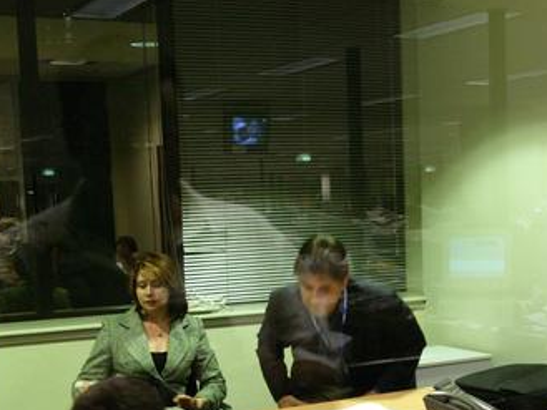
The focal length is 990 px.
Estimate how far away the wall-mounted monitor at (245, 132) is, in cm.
510.5
